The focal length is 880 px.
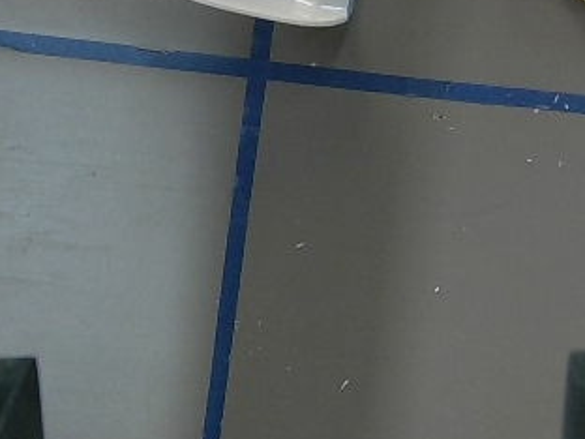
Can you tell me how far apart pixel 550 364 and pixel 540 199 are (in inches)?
3.80

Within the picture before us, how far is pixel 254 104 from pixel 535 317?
196mm

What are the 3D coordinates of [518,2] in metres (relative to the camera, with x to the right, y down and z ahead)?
(0.114, -0.110, 0.445)

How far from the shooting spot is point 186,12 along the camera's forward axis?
42.9 cm

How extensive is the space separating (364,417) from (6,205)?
0.229 m

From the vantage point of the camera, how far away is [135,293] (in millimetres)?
471

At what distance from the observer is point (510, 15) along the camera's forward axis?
0.447 meters

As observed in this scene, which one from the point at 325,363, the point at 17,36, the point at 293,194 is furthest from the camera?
the point at 325,363

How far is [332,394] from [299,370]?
0.96 inches

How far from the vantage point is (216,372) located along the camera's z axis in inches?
19.26

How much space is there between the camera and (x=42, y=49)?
16.83 inches

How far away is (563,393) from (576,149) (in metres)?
0.141

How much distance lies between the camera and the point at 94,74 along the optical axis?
434 mm

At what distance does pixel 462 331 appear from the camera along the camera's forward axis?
0.495 meters

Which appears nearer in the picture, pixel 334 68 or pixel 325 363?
pixel 334 68

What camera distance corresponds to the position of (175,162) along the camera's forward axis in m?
0.452

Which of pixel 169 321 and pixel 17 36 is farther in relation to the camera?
pixel 169 321

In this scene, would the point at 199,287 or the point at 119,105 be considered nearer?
the point at 119,105

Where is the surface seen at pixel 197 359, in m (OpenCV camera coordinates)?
(-0.052, 0.076, 0.486)

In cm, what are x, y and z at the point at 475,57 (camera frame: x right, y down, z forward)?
(9.3, -8.3, 45.0)

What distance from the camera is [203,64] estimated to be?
0.437m

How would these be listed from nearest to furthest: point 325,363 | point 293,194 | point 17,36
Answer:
point 17,36
point 293,194
point 325,363

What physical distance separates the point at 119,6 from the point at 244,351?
197mm
